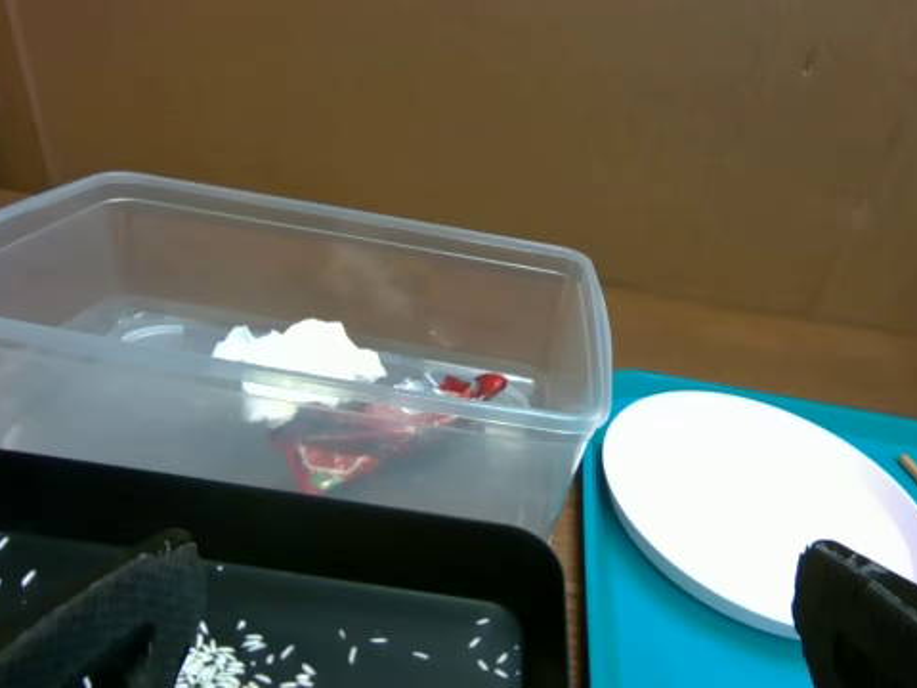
> Tell me how the hand must move, in its own frame, to be at the teal tray at (x=667, y=643).
Options: left by 7 centimetres, then up by 17 centimetres, then forward by 12 centimetres | right by 7 centimetres, then up by 17 centimetres, then forward by 12 centimetres | left by 7 centimetres, then down by 17 centimetres, then forward by 12 centimetres | right by 7 centimetres, then down by 17 centimetres, then forward by 12 centimetres
right by 7 centimetres, then down by 17 centimetres, then forward by 12 centimetres
> Tell me how the hand must move, in its own frame, to be at the black tray at (x=333, y=570).
Options: right by 8 centimetres, then up by 14 centimetres, then forward by 13 centimetres | left by 8 centimetres, then up by 14 centimetres, then forward by 13 centimetres | right by 8 centimetres, then down by 14 centimetres, then forward by 13 centimetres | left by 8 centimetres, then down by 14 centimetres, then forward by 13 centimetres
left by 8 centimetres, then down by 14 centimetres, then forward by 13 centimetres
> Along the approach direction, how far is the small plate at (x=740, y=484) past the fingertips?
Options: 23 centimetres | 83 centimetres | 44 centimetres
23 centimetres
> If I wanted my jaws lined up with the small plate at (x=740, y=484), how far would I slide sideways?
Options: left by 14 centimetres | right by 14 centimetres
right by 14 centimetres
